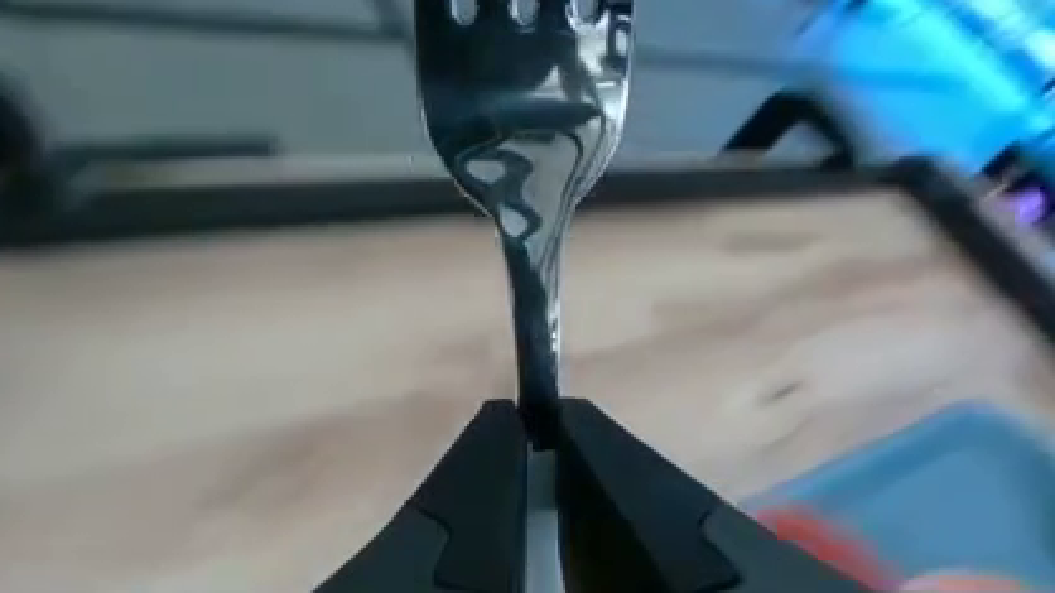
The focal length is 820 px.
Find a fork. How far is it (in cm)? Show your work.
Location: (523, 74)
Opposite edges: (427, 132), (616, 142)
Apparent span = sqrt((616 - 427)^2 + (142 - 132)^2) = 189 px
Actual span ≈ 2.4 cm
Distance = focal length * actual span / apparent span = 820 * 2.4 / 189 = 10.4 cm
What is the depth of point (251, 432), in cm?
31.0
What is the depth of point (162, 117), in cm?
172.0
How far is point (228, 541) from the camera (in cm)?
27.9
